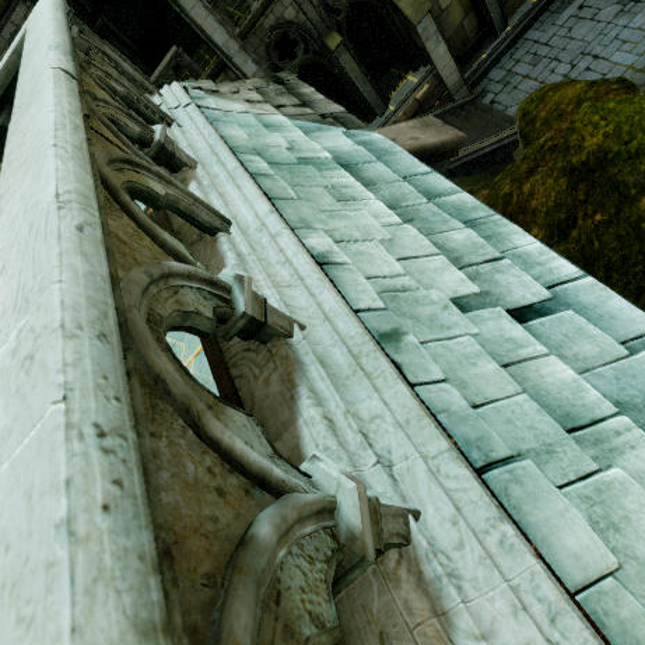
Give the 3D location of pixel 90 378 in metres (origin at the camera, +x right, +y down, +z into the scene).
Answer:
(-0.33, 0.08, 0.66)

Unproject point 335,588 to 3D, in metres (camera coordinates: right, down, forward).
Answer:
(0.03, 0.63, 1.02)

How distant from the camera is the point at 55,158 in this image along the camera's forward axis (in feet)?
4.11

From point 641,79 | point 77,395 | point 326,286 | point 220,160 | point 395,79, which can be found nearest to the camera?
point 77,395

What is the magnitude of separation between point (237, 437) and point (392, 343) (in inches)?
44.6

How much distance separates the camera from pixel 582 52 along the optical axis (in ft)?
58.6

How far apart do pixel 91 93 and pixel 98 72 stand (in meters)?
1.10

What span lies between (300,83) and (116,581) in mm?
6638

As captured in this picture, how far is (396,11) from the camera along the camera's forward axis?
715 inches

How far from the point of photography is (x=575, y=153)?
4.52 m

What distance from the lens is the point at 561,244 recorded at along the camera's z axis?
4.78 metres

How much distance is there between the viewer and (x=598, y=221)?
14.7ft

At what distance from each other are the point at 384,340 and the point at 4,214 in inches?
55.7

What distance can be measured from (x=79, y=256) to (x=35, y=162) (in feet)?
2.13

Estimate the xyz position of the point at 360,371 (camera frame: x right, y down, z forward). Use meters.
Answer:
(0.16, 0.21, 1.83)

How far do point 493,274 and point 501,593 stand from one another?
195 centimetres

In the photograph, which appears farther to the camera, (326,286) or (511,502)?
(326,286)

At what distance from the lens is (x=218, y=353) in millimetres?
2328

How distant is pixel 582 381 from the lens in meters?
2.02

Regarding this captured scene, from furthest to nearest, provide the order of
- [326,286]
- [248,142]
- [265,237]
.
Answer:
[248,142], [265,237], [326,286]

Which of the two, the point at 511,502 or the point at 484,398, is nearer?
the point at 511,502

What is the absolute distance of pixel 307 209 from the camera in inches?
122
